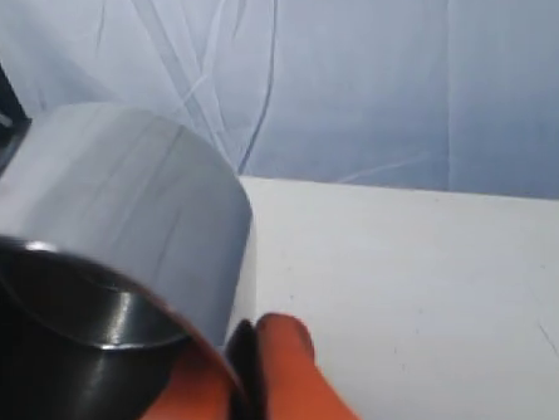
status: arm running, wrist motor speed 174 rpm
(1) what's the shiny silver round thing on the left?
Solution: a metal cup or similar container
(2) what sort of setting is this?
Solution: it's a plain white tabletop with a pale, wrinkled cloth hanging behind it.
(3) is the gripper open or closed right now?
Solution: looks closed, or nearly so
(4) Give me the depth of the white cloth backdrop @ (417,49). I need it in centimetres. Format: JSON
Solution: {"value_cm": 56.0}
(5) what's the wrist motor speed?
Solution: 174 rpm
